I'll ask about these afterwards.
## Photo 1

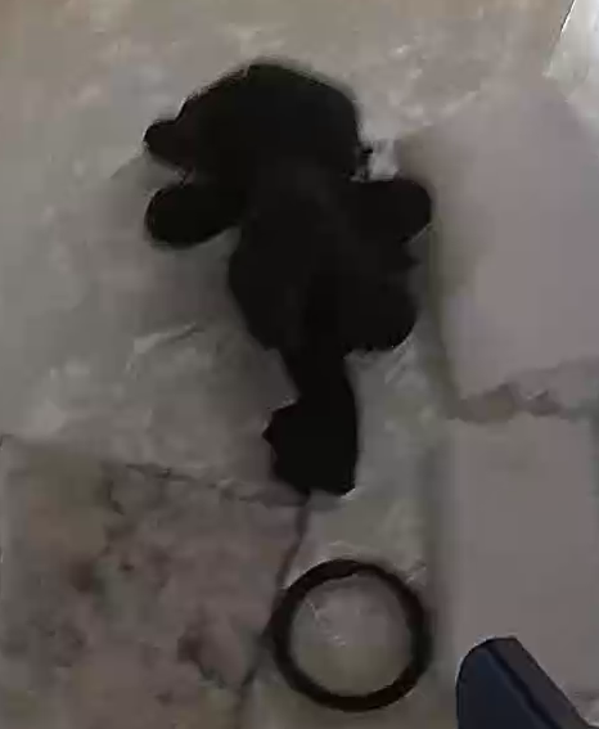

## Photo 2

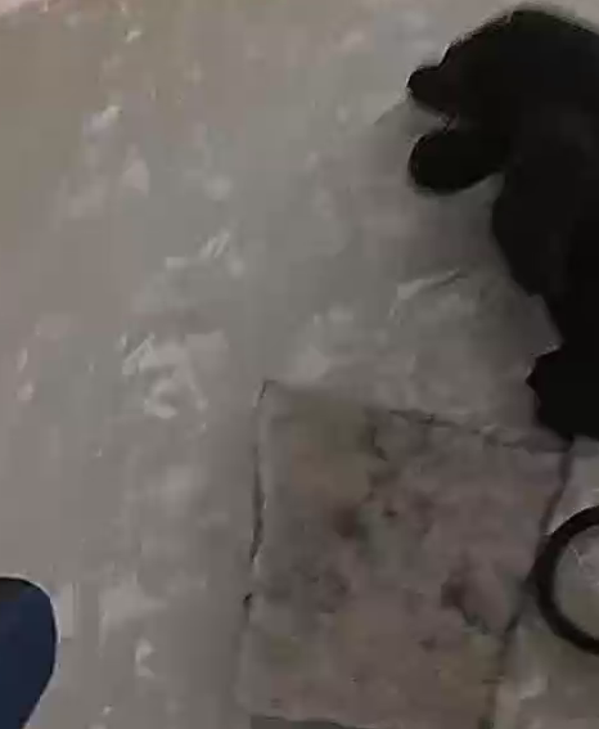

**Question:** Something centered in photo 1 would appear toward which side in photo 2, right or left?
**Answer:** Right.

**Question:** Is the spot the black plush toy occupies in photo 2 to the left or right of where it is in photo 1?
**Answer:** Right.

